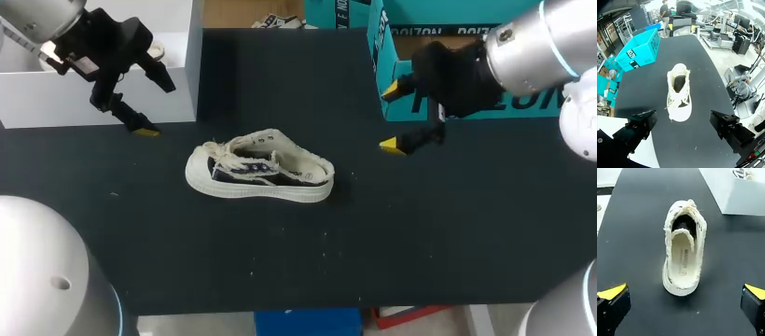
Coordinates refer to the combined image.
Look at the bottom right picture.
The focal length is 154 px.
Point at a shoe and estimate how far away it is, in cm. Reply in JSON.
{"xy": [685, 246], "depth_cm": 31.9}
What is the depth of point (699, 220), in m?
0.321
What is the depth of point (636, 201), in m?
0.484
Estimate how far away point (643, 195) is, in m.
0.511
